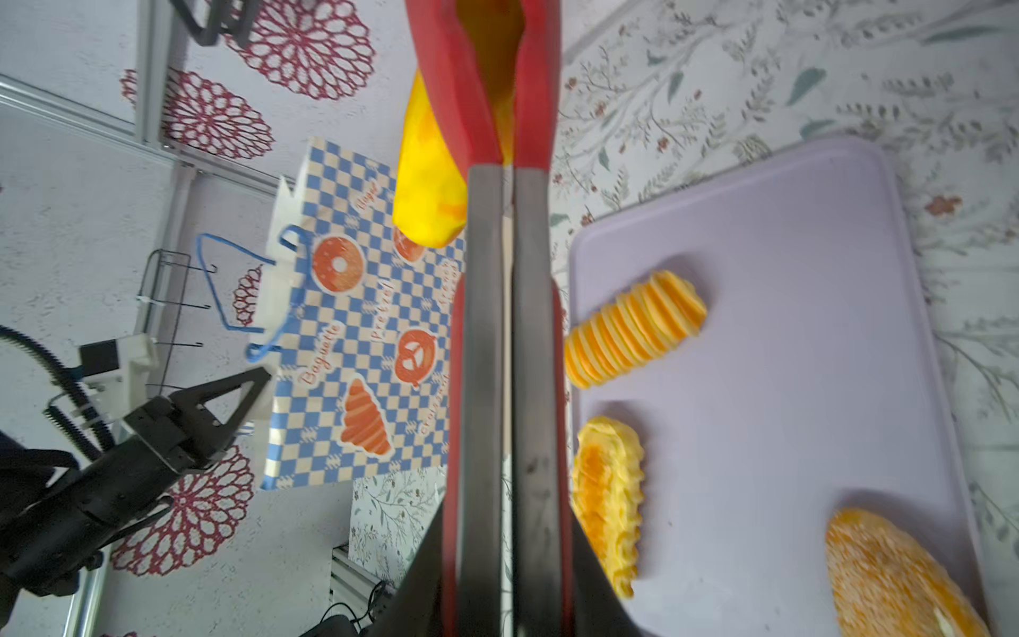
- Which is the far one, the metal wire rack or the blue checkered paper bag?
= metal wire rack
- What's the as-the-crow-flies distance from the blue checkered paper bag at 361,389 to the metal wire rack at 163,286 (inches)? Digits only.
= 23.3
